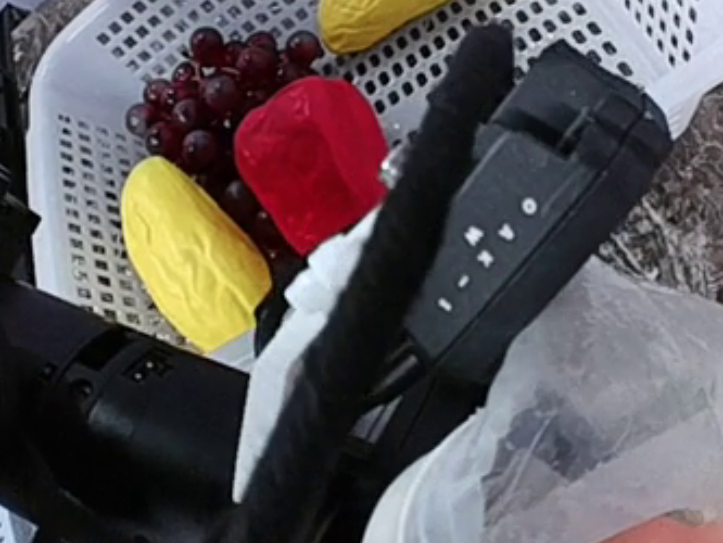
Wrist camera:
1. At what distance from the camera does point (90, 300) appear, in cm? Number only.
36.1
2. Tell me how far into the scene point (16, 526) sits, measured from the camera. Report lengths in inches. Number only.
18.1
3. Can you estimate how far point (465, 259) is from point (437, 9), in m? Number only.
0.339
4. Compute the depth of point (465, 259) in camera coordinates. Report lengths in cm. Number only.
10.8
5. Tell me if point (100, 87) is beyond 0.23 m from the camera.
yep
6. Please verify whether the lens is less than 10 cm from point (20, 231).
nope
